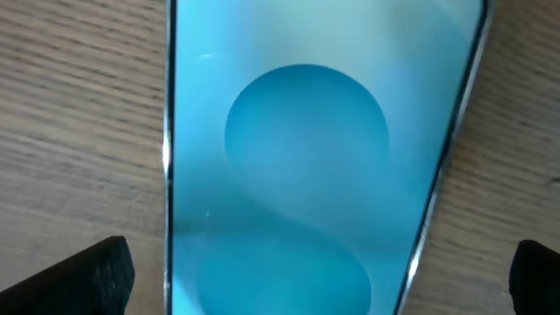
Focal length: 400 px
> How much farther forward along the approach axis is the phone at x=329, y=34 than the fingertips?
Approx. 1.7 centimetres.
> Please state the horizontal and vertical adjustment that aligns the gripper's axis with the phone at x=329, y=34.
Right 0.1 centimetres; up 5.0 centimetres.
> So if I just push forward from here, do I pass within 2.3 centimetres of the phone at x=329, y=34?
No.
